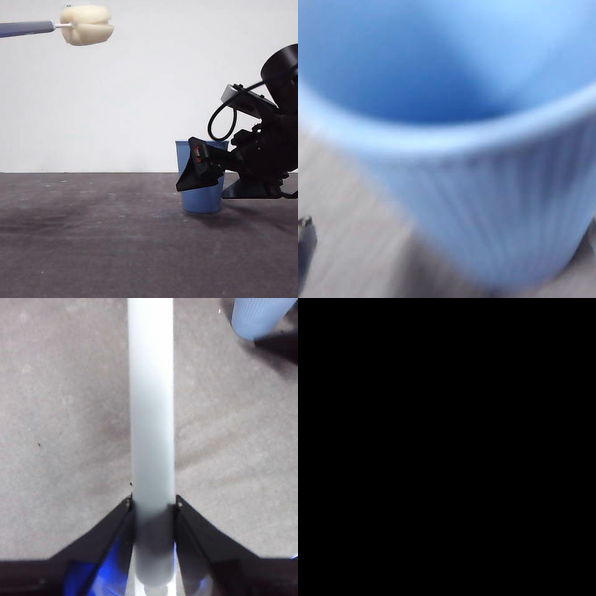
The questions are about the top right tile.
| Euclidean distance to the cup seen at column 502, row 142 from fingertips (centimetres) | 8.3 |
